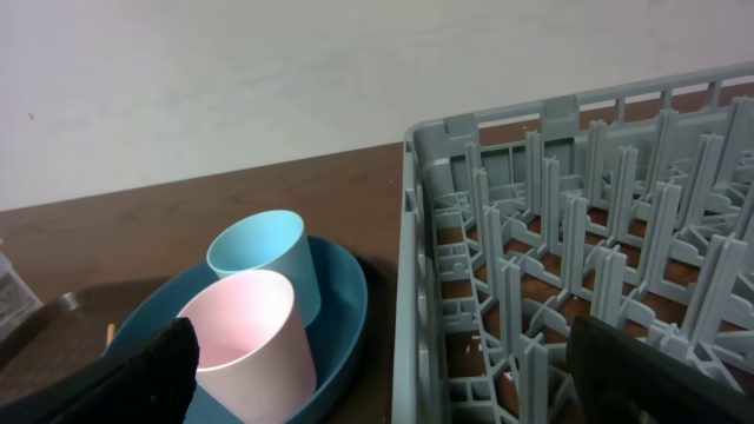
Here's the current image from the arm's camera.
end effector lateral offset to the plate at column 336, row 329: left by 3.1 centimeters
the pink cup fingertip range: 12.8 centimeters
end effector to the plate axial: 16.8 centimeters
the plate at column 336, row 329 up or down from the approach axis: down
